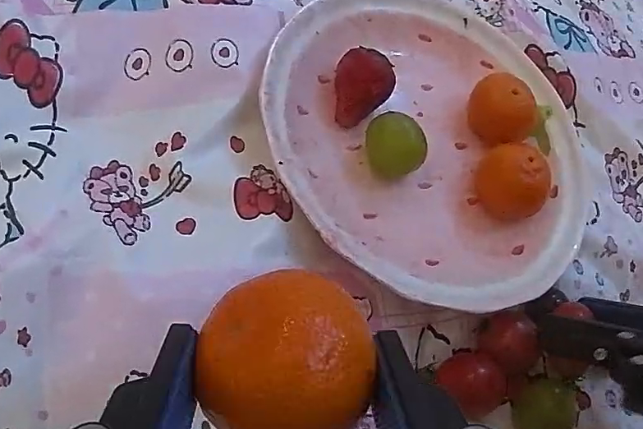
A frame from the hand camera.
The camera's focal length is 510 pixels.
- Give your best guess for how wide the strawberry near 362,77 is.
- 1.3 inches
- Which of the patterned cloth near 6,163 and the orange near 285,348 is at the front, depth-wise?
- the orange
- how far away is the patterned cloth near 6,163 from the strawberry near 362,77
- 7.1 inches
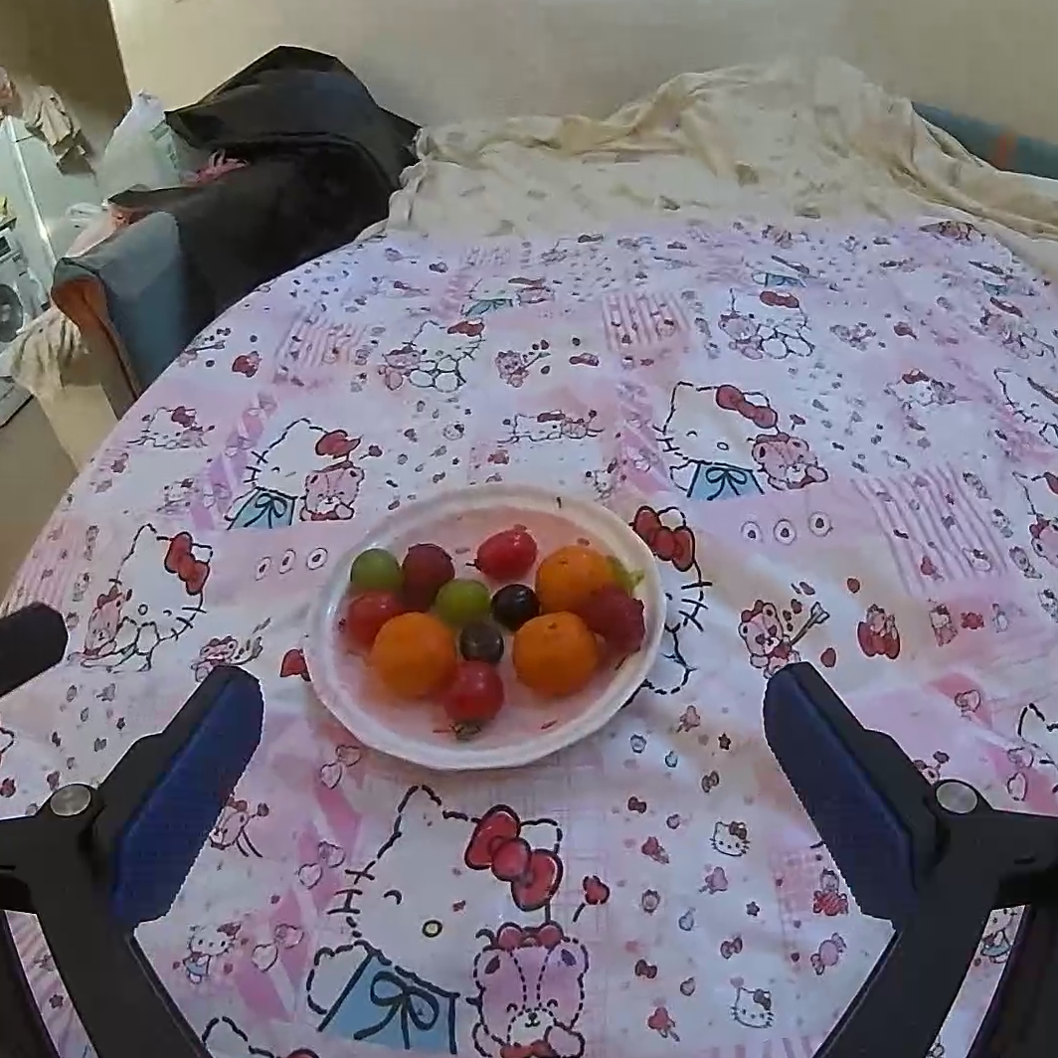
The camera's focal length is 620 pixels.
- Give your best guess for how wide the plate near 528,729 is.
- 7.7 inches
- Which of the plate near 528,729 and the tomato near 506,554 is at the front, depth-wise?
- the plate
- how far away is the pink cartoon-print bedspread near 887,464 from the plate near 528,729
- 11.6 inches
